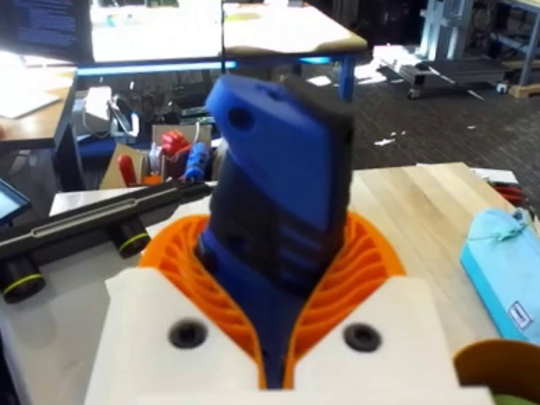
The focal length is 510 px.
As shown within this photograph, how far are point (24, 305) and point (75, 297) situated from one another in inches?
0.91

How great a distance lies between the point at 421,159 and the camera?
2.83 meters

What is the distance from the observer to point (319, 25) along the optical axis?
7.804ft

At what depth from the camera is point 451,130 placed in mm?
3202

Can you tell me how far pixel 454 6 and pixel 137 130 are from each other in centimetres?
279.4

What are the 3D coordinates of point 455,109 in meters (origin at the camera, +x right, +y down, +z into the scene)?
(1.274, -0.641, 3.523)

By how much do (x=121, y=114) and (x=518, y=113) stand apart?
2.59 metres

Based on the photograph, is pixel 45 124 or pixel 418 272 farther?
pixel 45 124

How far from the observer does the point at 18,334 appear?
0.23m

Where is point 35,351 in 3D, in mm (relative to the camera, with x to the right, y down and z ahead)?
(-106, 67, 227)

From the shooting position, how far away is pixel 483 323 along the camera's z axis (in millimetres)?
641

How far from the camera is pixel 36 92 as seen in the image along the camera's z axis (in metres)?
1.59

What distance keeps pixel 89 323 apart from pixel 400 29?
4921mm

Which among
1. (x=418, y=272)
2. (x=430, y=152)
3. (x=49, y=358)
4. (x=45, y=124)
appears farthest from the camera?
(x=430, y=152)

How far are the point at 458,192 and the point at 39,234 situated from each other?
2.677 feet

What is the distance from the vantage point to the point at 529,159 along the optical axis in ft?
9.43

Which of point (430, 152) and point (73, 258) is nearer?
point (73, 258)

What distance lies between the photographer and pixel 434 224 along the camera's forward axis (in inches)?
32.73

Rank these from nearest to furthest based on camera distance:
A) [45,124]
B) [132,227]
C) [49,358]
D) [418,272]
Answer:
[49,358] < [132,227] < [418,272] < [45,124]

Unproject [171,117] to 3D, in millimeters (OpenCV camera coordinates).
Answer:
(-553, -478, 2853)

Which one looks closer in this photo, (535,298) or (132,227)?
(132,227)

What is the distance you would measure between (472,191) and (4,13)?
122.3cm

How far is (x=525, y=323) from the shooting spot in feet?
1.86
